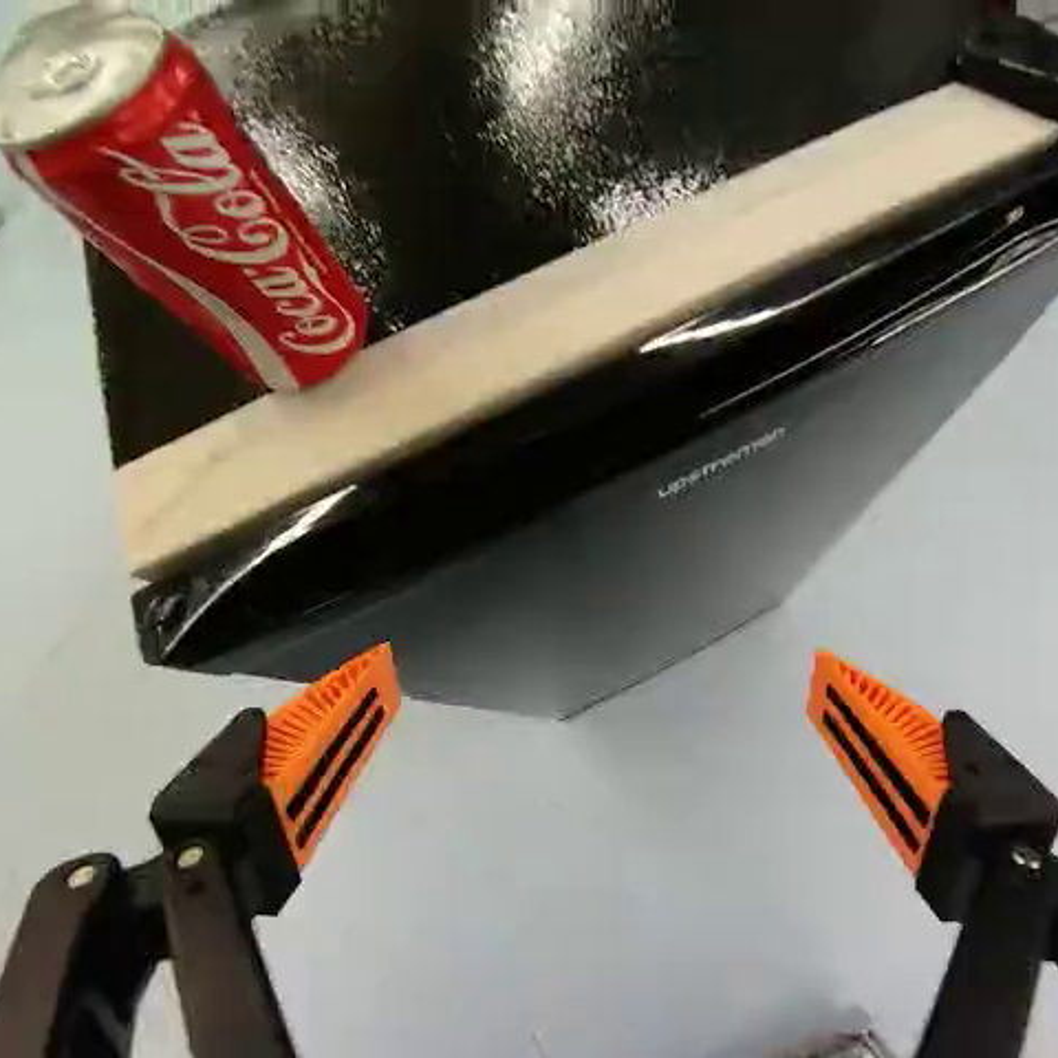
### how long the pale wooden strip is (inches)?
A ruler laid along the pale wooden strip would read about 17.3 inches.

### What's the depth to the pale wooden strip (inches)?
The depth of the pale wooden strip is 8.9 inches.

